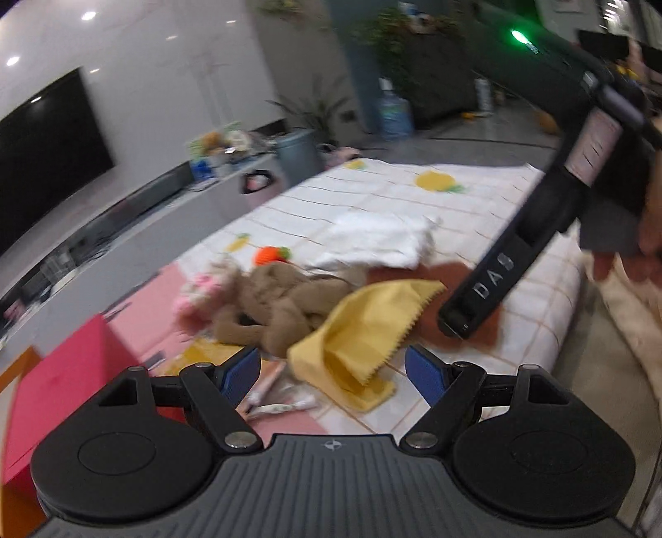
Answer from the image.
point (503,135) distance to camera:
1.91 metres
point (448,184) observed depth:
0.42 metres
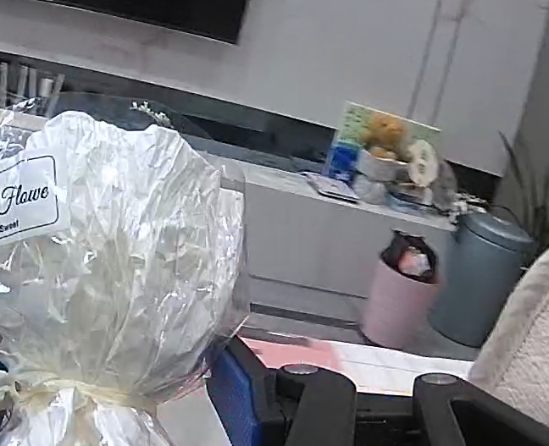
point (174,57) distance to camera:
1.93 metres
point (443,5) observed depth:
2.07 metres
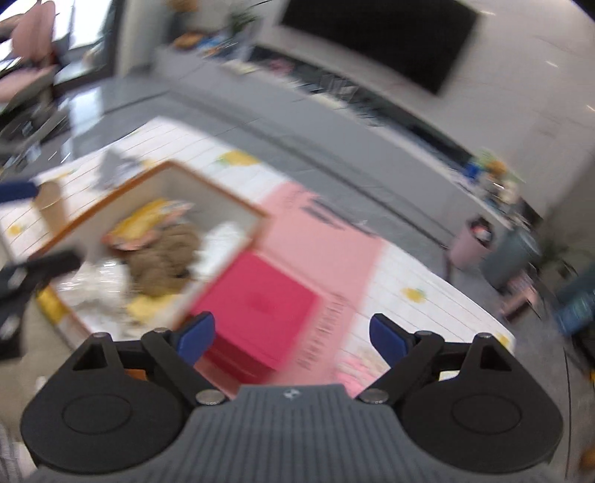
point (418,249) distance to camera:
1.40 metres
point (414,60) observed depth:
1.25 metres
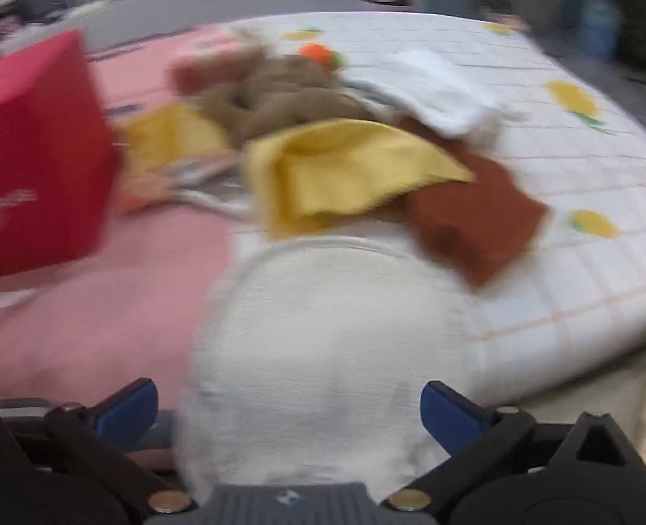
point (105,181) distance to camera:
0.26 metres
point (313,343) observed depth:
0.18 metres
